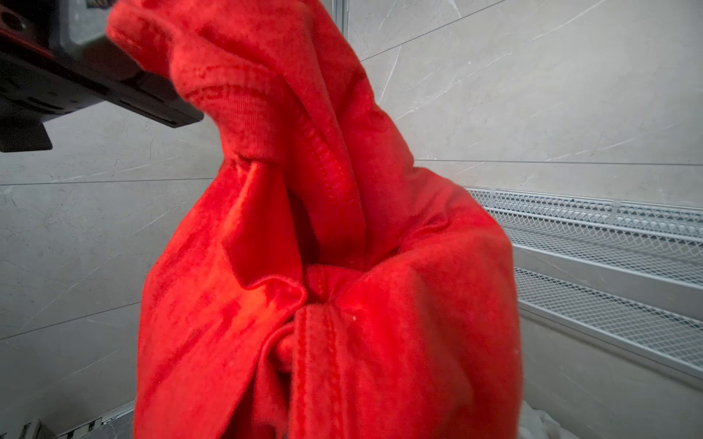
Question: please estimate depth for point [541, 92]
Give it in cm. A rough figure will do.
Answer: 40cm

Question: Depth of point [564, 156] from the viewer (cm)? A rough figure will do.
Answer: 39cm

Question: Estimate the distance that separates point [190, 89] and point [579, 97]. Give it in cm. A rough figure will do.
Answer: 52cm

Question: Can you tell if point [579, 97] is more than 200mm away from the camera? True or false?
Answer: true

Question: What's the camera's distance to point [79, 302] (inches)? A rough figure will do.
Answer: 19in

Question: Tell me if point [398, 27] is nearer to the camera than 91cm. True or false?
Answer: true

